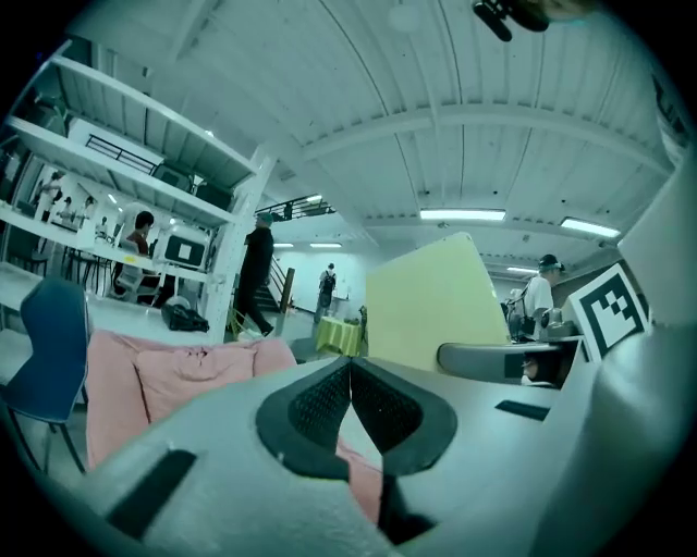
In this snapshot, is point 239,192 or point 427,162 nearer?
point 239,192

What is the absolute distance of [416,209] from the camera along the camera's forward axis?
9.009ft

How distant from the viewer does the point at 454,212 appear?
1.941m

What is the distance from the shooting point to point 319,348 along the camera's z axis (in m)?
2.120

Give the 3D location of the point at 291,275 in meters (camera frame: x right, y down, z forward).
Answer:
(-1.498, -0.002, 4.173)

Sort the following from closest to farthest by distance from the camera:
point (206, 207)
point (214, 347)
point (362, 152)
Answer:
1. point (214, 347)
2. point (206, 207)
3. point (362, 152)

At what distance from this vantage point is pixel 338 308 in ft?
14.708

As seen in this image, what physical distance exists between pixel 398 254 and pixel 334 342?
305.4 cm

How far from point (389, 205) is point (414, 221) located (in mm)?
617

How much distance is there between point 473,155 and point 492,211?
2.563 ft

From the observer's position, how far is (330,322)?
6.974 ft

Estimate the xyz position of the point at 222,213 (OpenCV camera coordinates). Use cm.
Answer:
(-80.6, -39.9, 86.7)

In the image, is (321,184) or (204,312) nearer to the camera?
(204,312)

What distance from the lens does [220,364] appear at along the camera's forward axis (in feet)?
1.278

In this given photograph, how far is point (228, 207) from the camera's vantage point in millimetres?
1024

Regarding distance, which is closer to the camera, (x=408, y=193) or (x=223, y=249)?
(x=223, y=249)

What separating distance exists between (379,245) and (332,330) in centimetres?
308.3

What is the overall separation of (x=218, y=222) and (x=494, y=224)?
149.60 inches

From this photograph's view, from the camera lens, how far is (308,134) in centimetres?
162.0

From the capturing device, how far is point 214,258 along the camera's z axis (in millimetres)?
1235

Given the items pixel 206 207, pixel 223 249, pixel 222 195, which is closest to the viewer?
pixel 206 207

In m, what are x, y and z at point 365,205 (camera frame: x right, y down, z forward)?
(0.325, -1.370, 3.017)

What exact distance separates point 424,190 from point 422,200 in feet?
0.812
